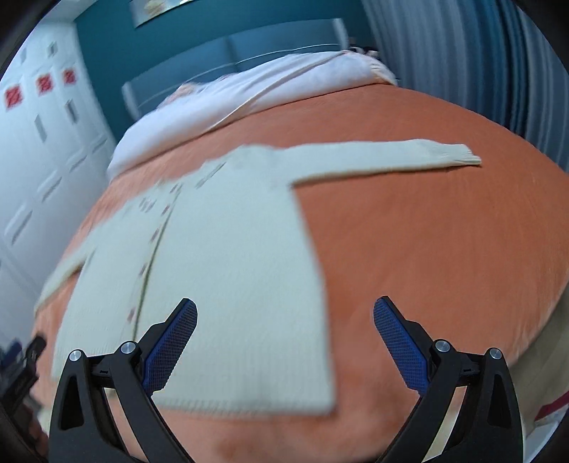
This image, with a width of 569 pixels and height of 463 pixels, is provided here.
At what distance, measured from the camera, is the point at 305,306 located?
7.07 inches

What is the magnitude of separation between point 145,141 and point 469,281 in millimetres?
1204

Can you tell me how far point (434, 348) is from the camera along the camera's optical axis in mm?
60

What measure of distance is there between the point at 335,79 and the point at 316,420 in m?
1.355

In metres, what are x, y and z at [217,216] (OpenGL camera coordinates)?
(-0.104, 0.035, -0.322)

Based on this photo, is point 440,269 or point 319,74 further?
point 319,74

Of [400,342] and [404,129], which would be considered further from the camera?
[404,129]

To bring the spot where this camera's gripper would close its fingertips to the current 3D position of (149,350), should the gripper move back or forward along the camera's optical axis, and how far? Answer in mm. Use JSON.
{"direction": "back", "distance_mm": 67}

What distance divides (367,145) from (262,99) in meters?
0.761

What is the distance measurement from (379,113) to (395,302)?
2.170 ft

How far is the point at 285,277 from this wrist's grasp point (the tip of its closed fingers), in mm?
80

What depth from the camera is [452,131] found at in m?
0.428

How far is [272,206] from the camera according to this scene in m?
0.299

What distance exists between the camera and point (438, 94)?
1.082m

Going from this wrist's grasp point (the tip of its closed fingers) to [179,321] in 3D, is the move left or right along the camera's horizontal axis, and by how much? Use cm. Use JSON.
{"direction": "left", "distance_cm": 4.9}

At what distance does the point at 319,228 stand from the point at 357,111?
59.1cm

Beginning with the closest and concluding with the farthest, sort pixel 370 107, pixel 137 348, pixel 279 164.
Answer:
pixel 137 348 → pixel 279 164 → pixel 370 107

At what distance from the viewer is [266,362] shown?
15.6 centimetres

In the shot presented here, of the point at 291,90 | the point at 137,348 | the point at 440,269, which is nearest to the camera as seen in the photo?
the point at 137,348

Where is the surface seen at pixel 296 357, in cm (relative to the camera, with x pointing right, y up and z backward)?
(0.8, -8.9, -15.0)

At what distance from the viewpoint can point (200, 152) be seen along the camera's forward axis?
651 mm

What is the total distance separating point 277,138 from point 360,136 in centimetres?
22.4

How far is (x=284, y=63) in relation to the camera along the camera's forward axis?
37.52 inches

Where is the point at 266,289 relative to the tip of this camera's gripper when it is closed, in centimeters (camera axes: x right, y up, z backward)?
(-2.0, -1.2, -7.8)

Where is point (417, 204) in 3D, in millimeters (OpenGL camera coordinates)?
(182, 48, -264)

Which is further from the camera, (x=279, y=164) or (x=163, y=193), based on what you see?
(x=163, y=193)

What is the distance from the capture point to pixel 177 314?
0.287ft
